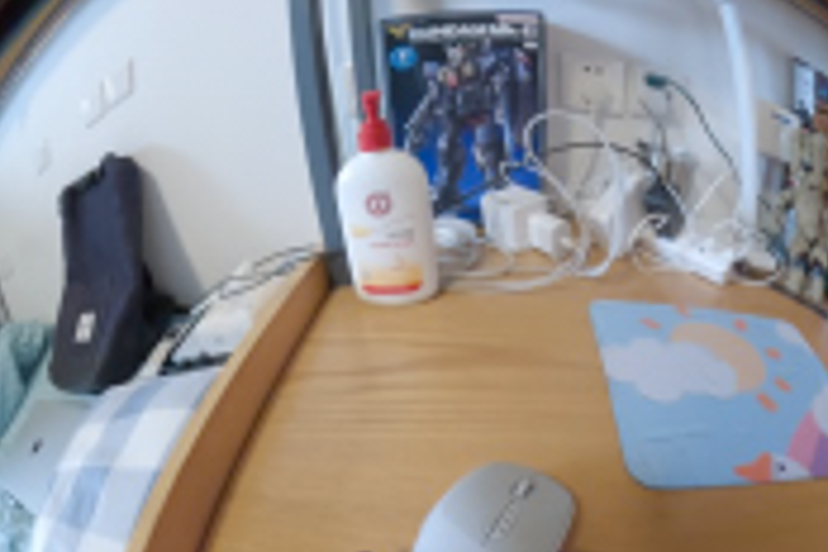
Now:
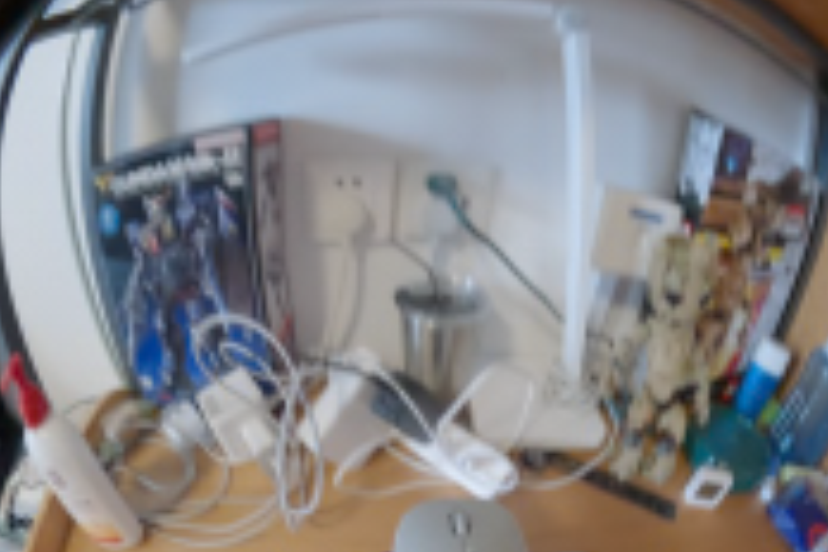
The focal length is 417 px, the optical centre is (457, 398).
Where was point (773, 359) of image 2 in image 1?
out of view
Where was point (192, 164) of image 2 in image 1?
[494, 29]
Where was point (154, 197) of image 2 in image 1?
[457, 46]
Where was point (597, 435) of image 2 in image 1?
[772, 263]
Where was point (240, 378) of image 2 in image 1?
[516, 190]
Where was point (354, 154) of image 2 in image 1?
[596, 53]
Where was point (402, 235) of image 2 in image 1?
[630, 112]
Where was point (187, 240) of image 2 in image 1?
[486, 79]
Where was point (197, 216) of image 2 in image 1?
[497, 64]
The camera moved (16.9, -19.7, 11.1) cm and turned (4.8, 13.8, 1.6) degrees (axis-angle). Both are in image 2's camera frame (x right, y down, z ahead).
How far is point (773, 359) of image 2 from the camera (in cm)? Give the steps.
In image 1: out of view, so can't triangulate
Depth ~ 38.9 cm
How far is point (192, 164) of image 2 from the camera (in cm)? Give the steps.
In image 1: (494, 29)
Lens distortion: too large to triangulate
Depth ~ 24.8 cm
